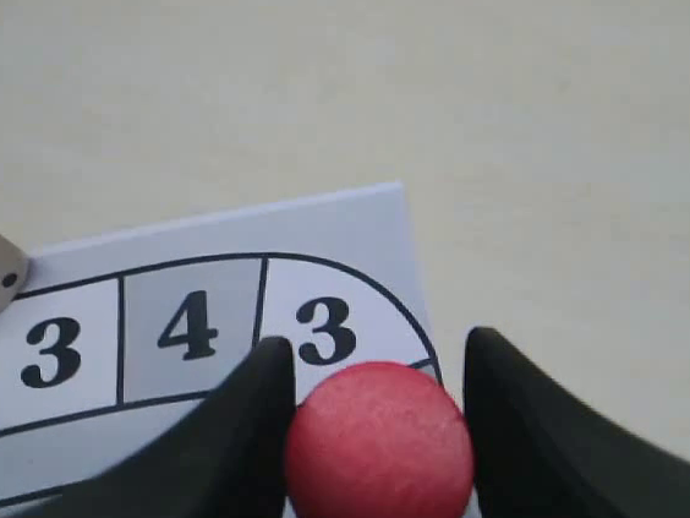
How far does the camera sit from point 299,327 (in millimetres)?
199

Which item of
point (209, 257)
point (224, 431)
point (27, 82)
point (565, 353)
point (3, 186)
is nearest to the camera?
point (224, 431)

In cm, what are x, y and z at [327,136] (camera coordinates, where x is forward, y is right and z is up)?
(23.0, -0.7, 4.7)

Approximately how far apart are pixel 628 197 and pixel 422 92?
85mm

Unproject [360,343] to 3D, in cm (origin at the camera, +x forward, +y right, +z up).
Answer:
(19.5, 0.5, -2.7)

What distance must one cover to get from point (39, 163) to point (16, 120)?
26 mm

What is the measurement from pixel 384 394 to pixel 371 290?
92mm

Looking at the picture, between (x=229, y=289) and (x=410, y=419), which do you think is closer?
(x=410, y=419)

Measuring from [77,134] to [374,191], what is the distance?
4.77 inches

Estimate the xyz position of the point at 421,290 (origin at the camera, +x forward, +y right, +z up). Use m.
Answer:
(0.201, 0.025, -0.011)

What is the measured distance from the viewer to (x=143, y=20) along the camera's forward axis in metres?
0.264

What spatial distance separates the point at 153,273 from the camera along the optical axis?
211 mm

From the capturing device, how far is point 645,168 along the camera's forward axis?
0.697 ft

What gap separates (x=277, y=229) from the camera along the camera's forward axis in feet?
0.704

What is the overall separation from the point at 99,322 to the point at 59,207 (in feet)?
0.168

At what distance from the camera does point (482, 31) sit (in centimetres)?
24.5

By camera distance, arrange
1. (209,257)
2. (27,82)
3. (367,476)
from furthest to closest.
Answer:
(27,82)
(209,257)
(367,476)

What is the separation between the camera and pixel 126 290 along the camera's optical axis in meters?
0.210

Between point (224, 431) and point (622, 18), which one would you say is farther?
point (622, 18)

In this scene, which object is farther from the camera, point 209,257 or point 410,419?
point 209,257

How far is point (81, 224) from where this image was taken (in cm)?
22.3

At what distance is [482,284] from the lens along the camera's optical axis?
20.0 centimetres

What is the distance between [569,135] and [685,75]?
53 mm
